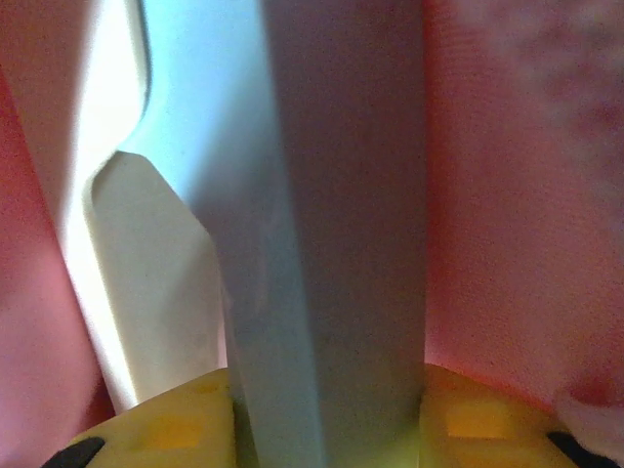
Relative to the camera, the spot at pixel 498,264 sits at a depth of 3 inches.
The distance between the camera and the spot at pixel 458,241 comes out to 3 inches.
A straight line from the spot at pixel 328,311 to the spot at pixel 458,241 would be 1 inch long.
